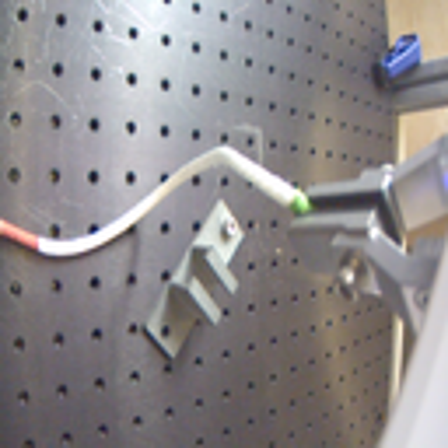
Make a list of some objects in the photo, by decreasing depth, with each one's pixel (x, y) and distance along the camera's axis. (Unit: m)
1. blue clip: [404, 54], 0.390 m
2. gray metal bracket: [187, 299], 0.239 m

